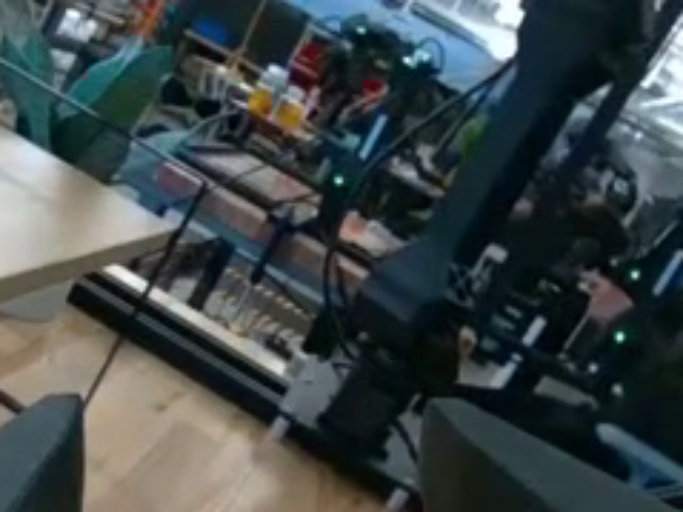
| depth of the surface at 92,250 | 38.2 centimetres |
| closest between the surface at 295,213 and the surface at 392,501 | The surface at 392,501 |
| the surface at 50,264 or the surface at 104,419 in front | The surface at 50,264 |
| the surface at 390,470 z distance from camera | 73.5 centimetres |
| the surface at 358,378 depth estimate | 75.4 centimetres |
